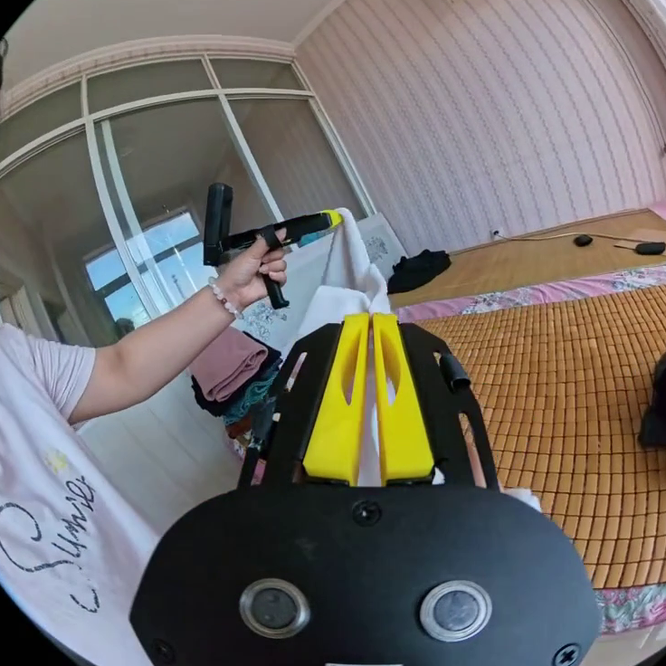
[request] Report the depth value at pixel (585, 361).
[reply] 39.8 cm from the camera.
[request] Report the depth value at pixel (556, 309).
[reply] 59.7 cm from the camera.
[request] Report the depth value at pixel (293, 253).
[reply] 145.7 cm from the camera.
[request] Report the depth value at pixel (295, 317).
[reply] 140.5 cm from the camera.
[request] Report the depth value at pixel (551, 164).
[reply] 94.6 cm from the camera.
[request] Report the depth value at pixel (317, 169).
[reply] 173.6 cm from the camera.
